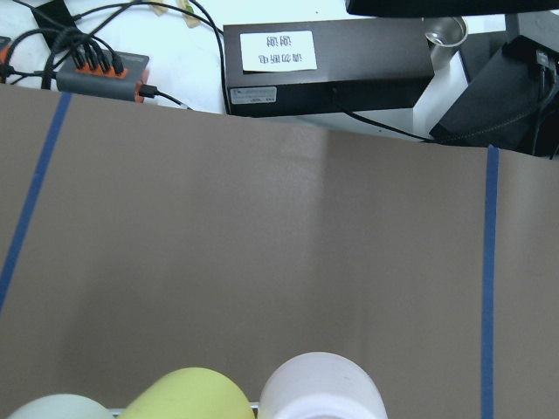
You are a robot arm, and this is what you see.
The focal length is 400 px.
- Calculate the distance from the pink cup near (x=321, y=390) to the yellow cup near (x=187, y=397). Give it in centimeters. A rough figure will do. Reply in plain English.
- The distance is about 7 cm.
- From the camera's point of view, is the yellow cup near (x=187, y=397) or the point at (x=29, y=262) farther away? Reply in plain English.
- The point at (x=29, y=262) is deeper.
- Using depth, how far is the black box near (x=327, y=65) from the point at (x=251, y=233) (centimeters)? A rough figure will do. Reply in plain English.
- Roughly 21 cm.
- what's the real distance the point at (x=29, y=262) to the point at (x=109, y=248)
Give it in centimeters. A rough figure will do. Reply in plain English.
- It's about 7 cm.
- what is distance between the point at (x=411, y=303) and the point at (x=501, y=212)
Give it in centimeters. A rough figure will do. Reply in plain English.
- My estimate is 12 cm.
